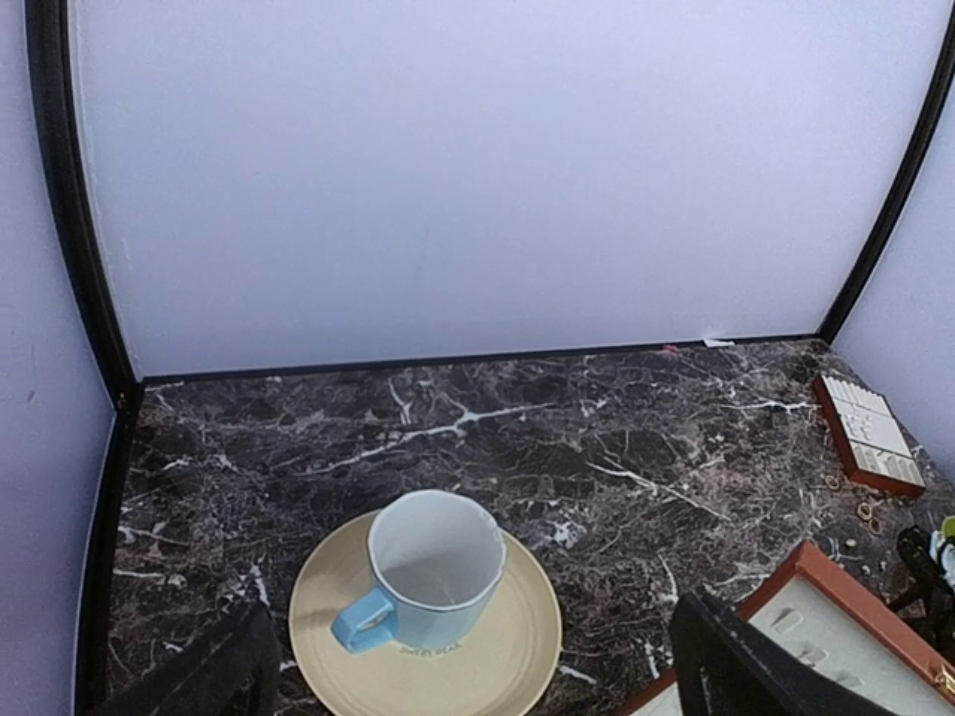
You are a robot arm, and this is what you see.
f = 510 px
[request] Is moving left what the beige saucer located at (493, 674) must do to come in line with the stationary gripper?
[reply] Yes.
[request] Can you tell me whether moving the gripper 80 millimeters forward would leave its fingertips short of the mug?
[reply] Yes.
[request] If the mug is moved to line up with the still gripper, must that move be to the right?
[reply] Yes.
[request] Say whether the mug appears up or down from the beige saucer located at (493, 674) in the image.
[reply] Up.
